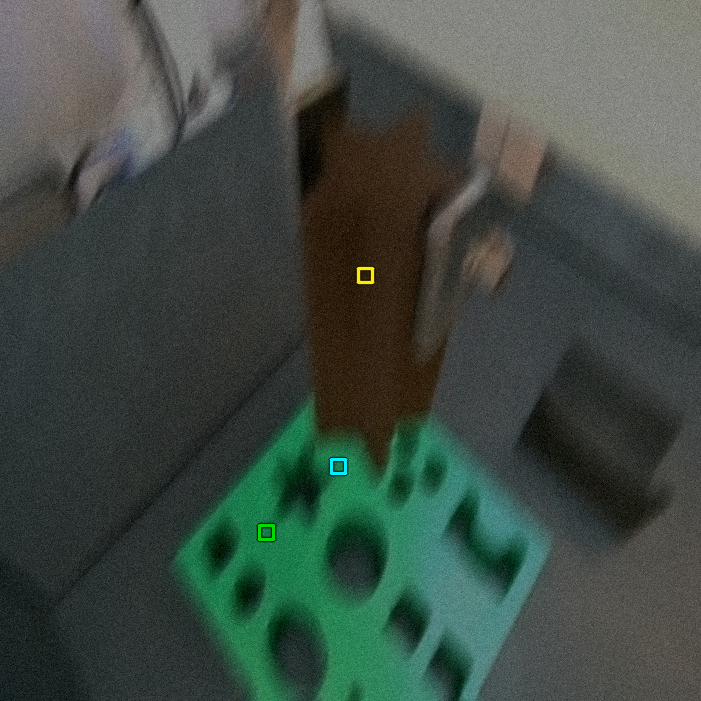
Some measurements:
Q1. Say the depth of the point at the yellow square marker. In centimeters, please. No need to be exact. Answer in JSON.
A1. {"answer_cm": 14}

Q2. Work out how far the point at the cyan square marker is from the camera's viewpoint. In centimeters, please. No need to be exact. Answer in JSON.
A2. {"answer_cm": 40}

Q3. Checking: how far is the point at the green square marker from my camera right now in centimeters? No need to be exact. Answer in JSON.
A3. {"answer_cm": 37}

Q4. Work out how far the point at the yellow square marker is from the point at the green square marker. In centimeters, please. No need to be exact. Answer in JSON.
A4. {"answer_cm": 28}

